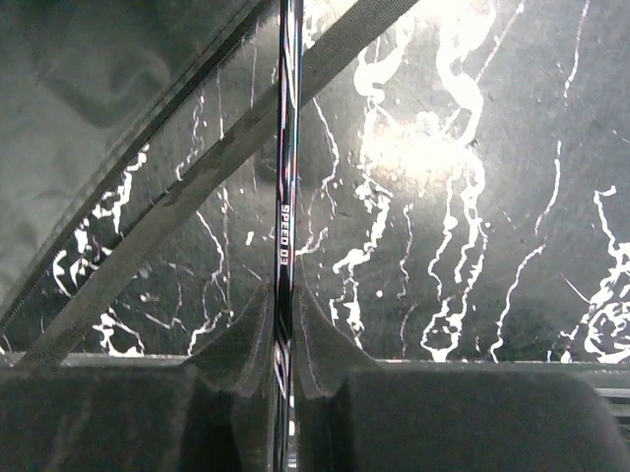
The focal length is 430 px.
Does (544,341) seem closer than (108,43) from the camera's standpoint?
No

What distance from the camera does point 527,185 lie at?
9.37 inches

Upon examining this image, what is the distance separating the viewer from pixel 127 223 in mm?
238

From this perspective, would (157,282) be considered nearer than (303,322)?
No

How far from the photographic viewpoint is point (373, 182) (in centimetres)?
23.4

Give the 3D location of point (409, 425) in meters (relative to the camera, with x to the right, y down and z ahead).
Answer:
(0.007, 0.014, 0.031)

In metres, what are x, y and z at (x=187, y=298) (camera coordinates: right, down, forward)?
(-0.080, 0.039, 0.261)

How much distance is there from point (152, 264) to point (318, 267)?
10.0 cm

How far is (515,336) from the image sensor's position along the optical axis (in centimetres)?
28.3

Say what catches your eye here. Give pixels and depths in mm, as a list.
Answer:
- racket (284,210): 131 mm

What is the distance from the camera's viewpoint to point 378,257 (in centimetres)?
25.4

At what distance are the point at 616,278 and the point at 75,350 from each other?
348mm

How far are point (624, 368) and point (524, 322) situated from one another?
0.281ft

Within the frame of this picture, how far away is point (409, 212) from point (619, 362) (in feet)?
0.615

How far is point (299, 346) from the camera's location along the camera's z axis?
9.0 centimetres

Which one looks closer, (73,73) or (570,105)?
(73,73)

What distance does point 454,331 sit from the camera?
0.279 m

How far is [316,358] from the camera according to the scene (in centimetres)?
8.3
